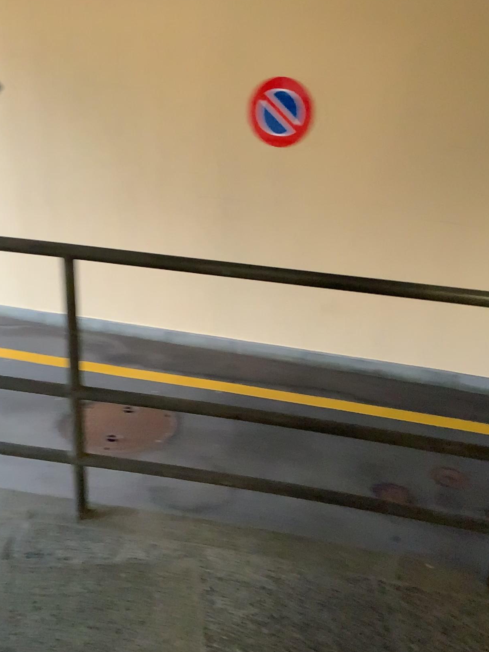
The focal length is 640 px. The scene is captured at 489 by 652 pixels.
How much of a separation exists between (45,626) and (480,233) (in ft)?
13.7

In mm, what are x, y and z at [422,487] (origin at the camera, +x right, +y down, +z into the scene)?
(1077, 973, 3822)

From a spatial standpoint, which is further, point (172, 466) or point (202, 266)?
point (172, 466)

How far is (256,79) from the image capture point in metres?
4.89

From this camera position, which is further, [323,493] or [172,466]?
[172,466]

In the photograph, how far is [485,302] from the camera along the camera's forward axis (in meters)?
1.50

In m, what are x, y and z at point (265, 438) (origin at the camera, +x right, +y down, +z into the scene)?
(0.15, 0.77, 4.36)

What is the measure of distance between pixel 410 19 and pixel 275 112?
1.14 metres

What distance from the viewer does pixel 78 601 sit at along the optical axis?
1806 millimetres

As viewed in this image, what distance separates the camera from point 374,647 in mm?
1714

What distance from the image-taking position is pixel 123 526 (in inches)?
83.2

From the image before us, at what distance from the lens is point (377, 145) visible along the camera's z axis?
4.76 m

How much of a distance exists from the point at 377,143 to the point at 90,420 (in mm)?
2899

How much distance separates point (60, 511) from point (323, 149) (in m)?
3.60

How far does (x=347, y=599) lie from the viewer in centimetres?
187

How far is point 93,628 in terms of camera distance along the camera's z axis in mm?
1722

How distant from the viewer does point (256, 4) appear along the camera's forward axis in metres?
4.68

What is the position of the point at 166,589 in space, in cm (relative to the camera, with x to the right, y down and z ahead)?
(-23, 77, 186)

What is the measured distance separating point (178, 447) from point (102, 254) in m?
2.77

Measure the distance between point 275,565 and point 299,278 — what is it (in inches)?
35.3
